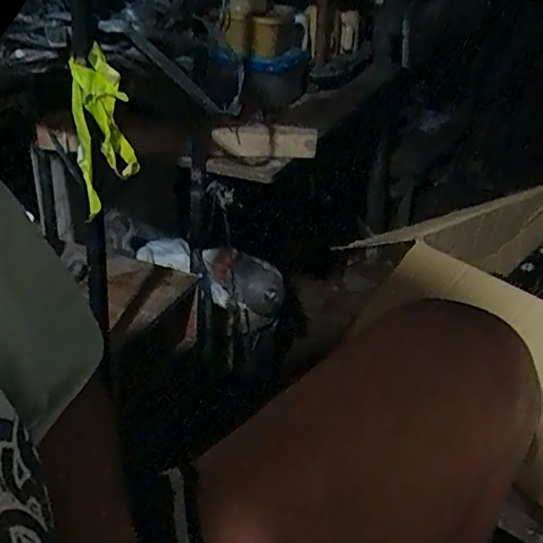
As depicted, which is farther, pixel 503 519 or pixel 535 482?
pixel 503 519

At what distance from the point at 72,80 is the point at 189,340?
0.45 m

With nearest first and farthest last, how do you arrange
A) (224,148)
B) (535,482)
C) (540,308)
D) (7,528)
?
(7,528)
(535,482)
(540,308)
(224,148)

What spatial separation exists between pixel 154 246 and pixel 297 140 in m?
0.54

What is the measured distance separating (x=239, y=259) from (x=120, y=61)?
582 mm

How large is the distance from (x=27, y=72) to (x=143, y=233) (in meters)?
0.69

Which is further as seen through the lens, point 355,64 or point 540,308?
point 355,64

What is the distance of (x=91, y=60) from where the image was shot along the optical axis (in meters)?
0.49

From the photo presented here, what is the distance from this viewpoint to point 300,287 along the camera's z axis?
5.182 ft

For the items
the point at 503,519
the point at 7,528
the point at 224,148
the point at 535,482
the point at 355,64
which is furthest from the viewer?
the point at 355,64

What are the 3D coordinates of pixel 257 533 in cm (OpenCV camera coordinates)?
(-0.8, 14.3, 29.4)

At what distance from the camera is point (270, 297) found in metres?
1.01

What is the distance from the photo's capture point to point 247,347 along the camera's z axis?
3.494 ft

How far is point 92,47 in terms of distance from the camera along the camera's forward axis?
485mm

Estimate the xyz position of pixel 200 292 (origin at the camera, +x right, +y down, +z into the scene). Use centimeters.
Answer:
(-10.9, 3.3, 82.4)

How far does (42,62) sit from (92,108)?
6.4 centimetres

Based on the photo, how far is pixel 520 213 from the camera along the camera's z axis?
72.4 centimetres

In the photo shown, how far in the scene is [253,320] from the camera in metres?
1.04

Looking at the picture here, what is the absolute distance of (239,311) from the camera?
104.9cm

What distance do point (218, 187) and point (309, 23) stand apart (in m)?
0.54

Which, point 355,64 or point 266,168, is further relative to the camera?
point 355,64

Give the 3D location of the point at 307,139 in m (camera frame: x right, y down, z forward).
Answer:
(0.048, -0.177, 0.717)

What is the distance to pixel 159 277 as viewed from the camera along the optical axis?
0.77 meters
